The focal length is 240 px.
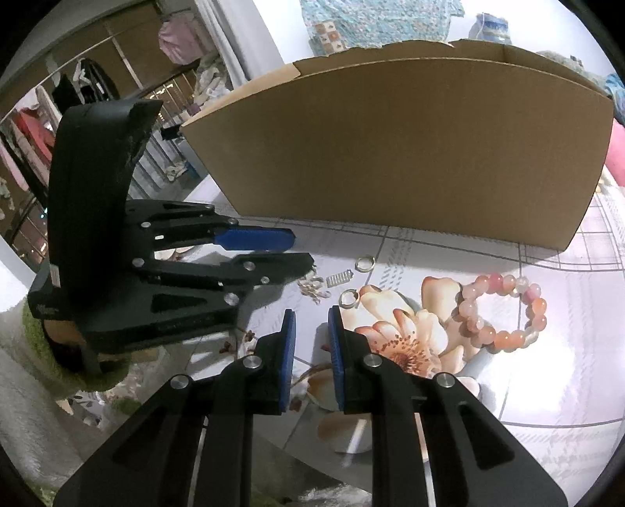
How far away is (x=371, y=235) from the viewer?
0.551 ft

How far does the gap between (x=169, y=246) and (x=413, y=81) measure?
0.563 ft

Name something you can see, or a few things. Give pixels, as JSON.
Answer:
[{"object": "bead bracelet", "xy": [504, 308]}]

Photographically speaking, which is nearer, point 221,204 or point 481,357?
point 481,357

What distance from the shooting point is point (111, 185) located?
0.203 ft

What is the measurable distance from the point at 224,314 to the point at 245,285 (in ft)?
0.08

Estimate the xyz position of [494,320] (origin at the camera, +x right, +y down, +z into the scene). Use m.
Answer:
(0.101, 0.034, 0.099)

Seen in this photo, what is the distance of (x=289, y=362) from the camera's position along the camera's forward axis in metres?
0.08

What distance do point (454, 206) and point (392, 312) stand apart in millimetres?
73

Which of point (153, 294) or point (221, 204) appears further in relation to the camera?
point (221, 204)

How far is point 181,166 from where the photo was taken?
2034mm

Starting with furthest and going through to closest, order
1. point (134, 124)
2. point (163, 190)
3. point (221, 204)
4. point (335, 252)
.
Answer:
point (163, 190) > point (221, 204) > point (335, 252) > point (134, 124)

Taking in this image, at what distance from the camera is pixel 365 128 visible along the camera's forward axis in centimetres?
10.7

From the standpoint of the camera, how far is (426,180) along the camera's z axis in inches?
4.65

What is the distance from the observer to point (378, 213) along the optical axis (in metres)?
0.16

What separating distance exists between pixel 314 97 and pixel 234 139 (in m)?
0.07

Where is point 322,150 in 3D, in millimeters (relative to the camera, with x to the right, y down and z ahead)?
(7, -64, 132)

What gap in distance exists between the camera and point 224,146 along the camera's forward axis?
0.523ft
